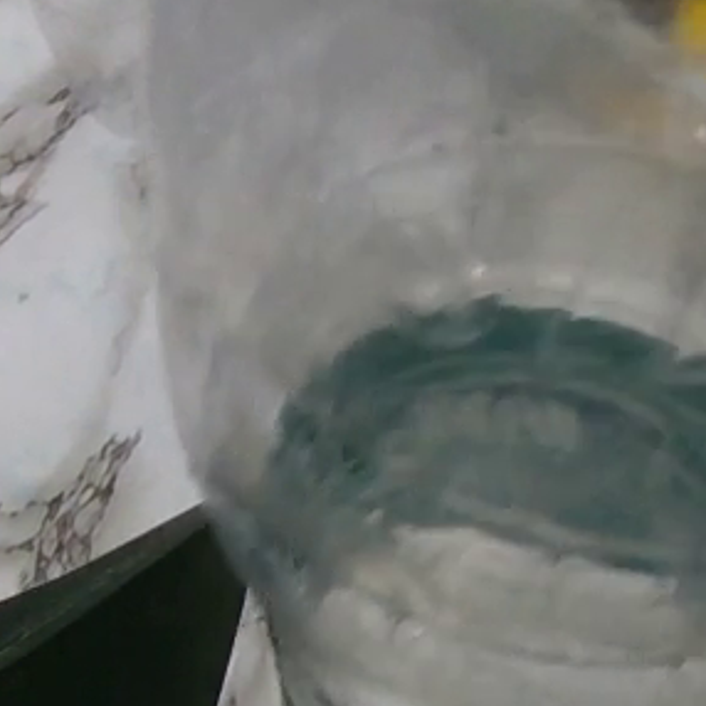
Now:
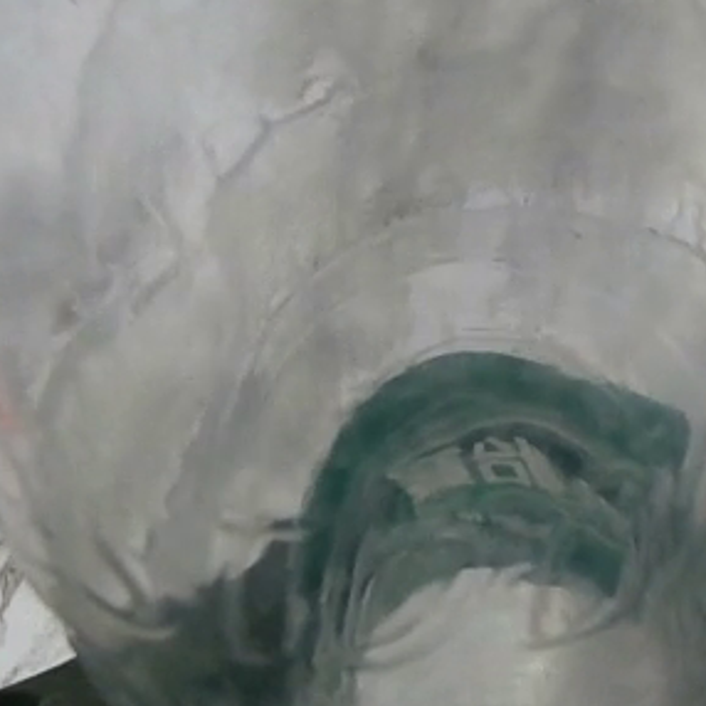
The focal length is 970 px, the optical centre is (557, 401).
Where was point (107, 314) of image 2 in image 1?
hidden
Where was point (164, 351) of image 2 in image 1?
hidden
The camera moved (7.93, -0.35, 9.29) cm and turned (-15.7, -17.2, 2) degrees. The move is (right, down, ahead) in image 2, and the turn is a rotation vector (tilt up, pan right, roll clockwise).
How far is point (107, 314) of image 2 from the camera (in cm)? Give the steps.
Match in image 1: hidden, so can't triangulate
Depth by eye ≈ 30.0 cm
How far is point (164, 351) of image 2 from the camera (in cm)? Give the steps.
Match in image 1: hidden, so can't triangulate
Depth by eye ≈ 29.8 cm
